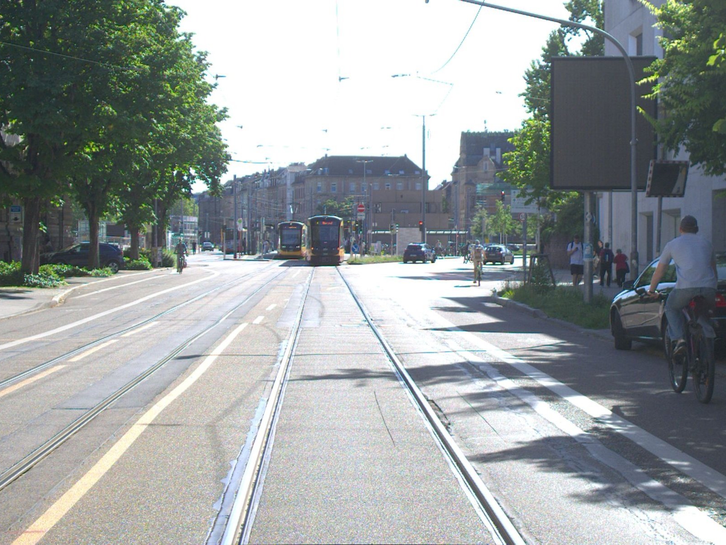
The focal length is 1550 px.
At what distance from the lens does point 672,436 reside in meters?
12.2

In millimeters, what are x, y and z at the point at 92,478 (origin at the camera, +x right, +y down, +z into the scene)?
(-1737, 1307, 9967)

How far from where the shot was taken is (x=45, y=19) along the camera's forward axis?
188 feet

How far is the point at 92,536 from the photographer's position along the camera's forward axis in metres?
7.93

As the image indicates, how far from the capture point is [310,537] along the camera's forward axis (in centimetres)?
804

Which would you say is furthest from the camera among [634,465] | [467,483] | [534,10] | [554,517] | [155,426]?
[534,10]

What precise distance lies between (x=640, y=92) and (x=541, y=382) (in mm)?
20723

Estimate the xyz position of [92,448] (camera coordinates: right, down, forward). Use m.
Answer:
(-2.00, 1.29, 11.51)

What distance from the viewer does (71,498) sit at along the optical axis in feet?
30.6

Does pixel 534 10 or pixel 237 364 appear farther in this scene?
pixel 534 10

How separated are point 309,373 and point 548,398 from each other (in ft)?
12.5

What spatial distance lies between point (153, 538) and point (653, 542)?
253 cm

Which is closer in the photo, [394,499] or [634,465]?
[394,499]

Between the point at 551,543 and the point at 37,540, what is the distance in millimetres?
2617

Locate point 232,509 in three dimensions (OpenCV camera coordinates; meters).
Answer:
(-0.75, 1.35, 8.92)

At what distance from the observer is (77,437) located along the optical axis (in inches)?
479

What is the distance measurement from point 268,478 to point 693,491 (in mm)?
2710

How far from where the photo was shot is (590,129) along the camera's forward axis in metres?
36.2

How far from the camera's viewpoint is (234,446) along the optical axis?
453 inches

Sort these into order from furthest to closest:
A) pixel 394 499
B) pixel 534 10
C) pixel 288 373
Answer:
pixel 534 10 > pixel 288 373 > pixel 394 499

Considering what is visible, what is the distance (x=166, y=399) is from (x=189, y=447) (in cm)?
339

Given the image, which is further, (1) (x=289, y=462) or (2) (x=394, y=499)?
(1) (x=289, y=462)

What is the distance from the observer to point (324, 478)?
392 inches
